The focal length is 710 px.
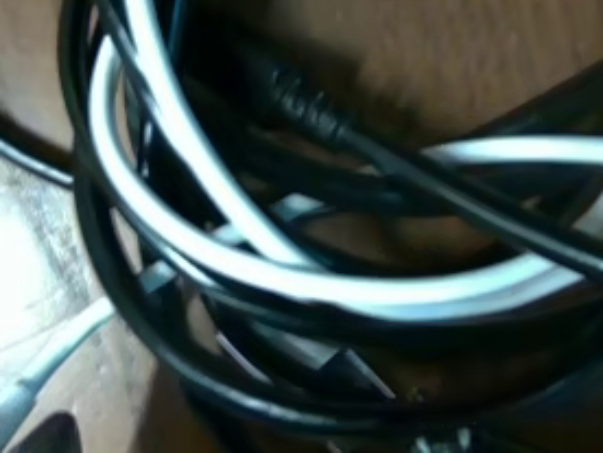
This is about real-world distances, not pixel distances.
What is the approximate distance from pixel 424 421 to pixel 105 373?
0.161ft

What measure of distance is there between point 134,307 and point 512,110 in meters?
0.06

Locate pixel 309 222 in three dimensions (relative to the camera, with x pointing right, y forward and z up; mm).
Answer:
(1, 100, 1)

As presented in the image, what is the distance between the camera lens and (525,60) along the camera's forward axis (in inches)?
4.08

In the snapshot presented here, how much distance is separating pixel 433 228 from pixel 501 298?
0.056 feet

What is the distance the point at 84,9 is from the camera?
9.8cm

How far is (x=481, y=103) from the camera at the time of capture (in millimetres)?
104

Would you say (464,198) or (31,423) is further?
(31,423)

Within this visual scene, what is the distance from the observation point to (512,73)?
104 millimetres

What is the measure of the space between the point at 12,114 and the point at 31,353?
0.04 meters

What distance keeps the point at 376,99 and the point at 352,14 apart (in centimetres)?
1.3

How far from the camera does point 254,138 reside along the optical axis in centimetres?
9.5

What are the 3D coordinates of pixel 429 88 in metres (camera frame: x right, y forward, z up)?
(0.018, 0.104, 0.020)

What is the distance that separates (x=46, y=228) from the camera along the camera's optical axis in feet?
0.35

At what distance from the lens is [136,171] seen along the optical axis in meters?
0.09

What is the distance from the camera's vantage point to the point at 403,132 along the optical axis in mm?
105

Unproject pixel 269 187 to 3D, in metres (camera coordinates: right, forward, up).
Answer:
(-0.005, 0.097, 0.005)

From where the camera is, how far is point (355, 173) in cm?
9.4

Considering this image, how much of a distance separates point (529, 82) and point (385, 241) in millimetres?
30

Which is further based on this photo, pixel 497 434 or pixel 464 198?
pixel 497 434
